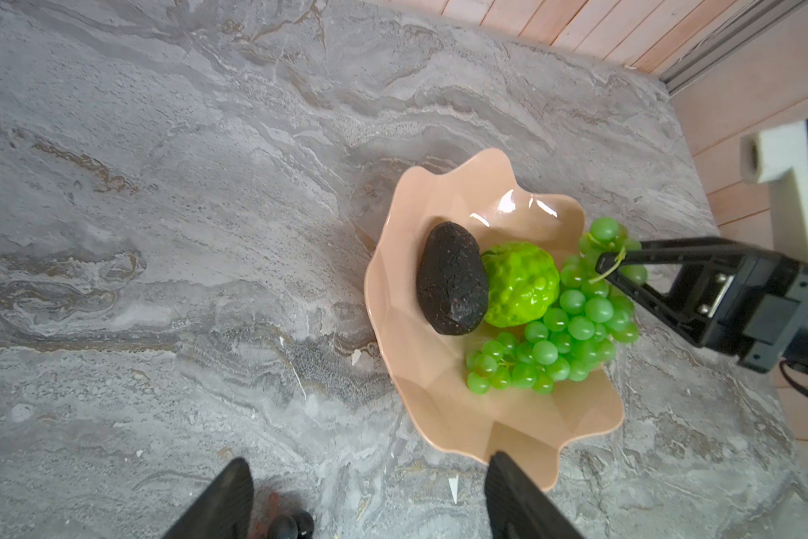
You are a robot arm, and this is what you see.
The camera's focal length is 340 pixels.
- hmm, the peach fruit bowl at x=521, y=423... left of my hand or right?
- Right
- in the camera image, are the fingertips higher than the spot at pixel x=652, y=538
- Yes
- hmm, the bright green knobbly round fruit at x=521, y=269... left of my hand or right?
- Right
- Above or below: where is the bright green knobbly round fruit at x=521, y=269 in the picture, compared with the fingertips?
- Above
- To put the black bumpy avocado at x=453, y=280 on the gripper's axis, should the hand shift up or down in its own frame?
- Down
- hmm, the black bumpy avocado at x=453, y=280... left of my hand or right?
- Right
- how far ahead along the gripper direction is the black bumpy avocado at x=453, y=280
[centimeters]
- Approximately 17.7 centimeters
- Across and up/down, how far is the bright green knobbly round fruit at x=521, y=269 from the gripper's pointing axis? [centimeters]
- 12.5 centimeters to the right; 2.7 centimeters down
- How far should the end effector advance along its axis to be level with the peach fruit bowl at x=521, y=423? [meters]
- Approximately 0.137 meters
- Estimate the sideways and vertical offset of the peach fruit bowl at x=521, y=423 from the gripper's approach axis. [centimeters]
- 12.7 centimeters to the right; 13.5 centimeters down
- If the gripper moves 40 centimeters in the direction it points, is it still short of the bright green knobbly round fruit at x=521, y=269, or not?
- No
